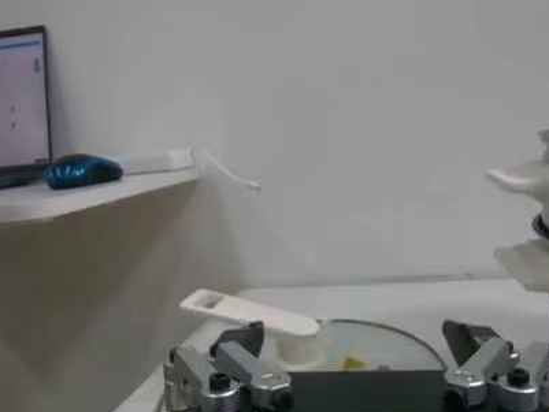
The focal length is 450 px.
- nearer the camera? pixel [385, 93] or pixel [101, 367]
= pixel [385, 93]
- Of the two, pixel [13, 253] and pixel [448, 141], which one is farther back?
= pixel [13, 253]
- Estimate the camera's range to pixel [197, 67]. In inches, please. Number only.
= 30.4
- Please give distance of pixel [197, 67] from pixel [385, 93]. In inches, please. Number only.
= 12.3
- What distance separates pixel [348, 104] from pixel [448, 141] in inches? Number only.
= 6.4
